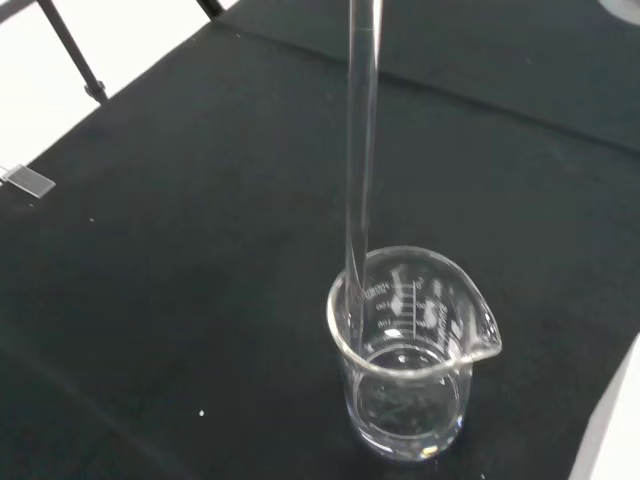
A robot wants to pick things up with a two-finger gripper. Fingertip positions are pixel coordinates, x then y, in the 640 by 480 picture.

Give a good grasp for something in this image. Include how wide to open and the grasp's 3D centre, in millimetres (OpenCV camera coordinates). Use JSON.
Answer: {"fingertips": [[317, 336], [509, 339]], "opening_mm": 90, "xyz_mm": [42, 46, 291]}

